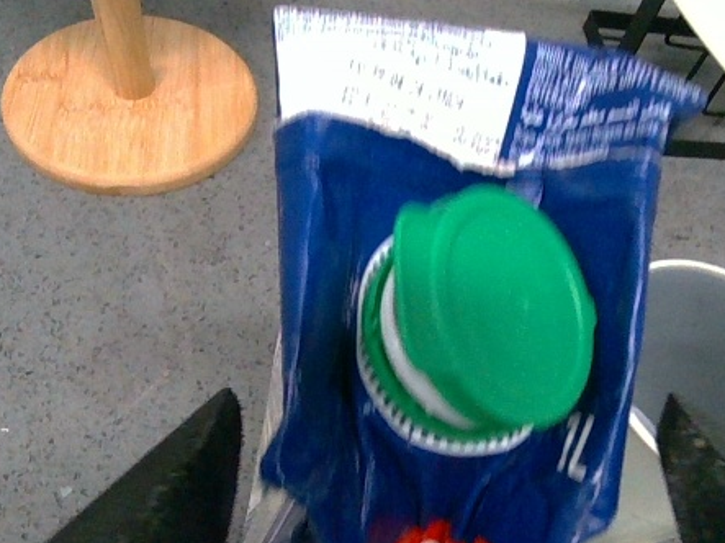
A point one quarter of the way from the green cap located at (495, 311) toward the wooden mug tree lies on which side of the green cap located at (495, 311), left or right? left
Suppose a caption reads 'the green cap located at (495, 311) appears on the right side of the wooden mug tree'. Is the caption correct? yes
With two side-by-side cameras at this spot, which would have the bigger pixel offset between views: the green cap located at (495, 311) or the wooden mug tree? the green cap
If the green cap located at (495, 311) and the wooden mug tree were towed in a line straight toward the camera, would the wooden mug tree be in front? no
